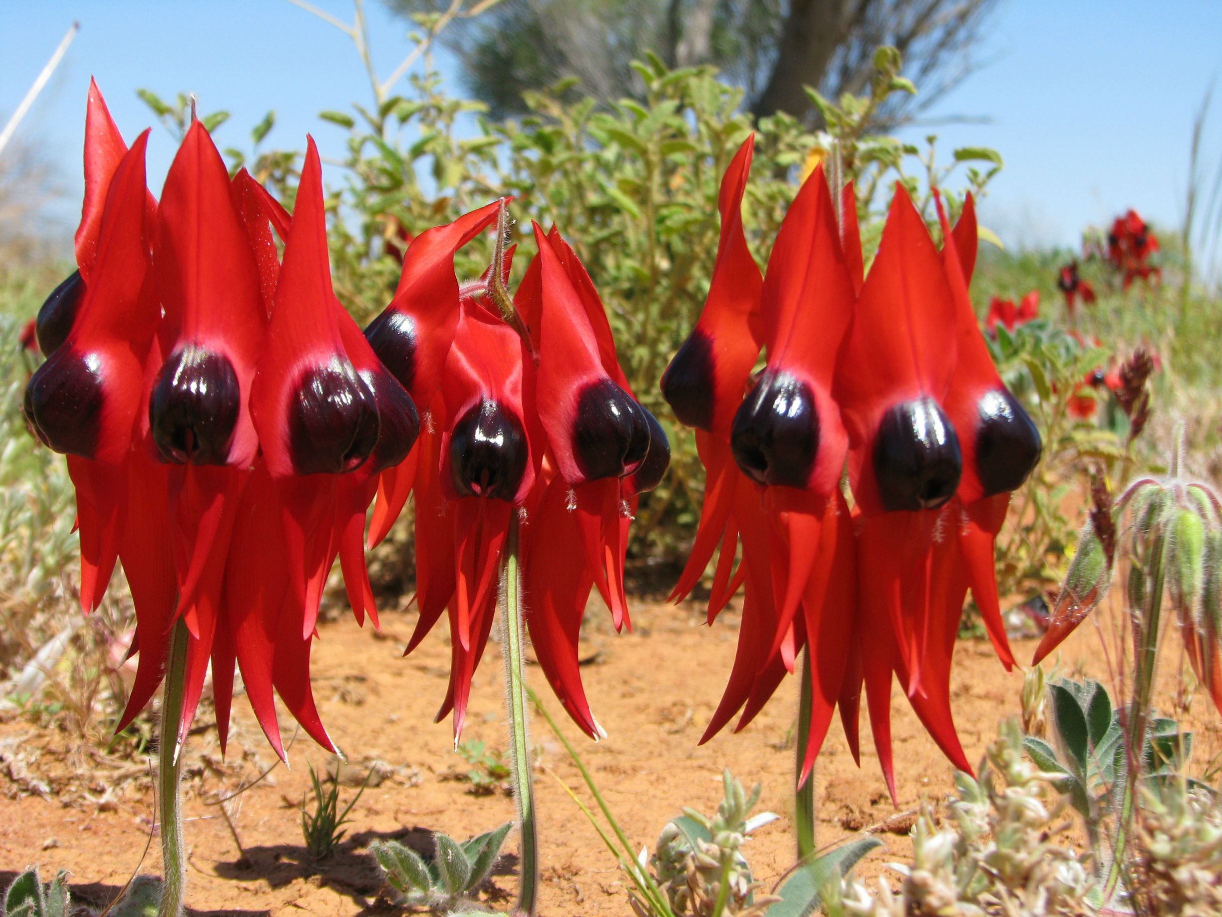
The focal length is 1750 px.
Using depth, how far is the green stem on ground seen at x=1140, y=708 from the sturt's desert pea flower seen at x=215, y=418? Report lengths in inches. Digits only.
5.4
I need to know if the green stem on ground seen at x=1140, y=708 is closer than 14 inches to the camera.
yes
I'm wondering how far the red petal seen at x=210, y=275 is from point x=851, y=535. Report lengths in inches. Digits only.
3.7
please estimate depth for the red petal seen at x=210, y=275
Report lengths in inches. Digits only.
9.3
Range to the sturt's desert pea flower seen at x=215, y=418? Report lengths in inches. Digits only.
9.0
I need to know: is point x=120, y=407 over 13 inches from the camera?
no
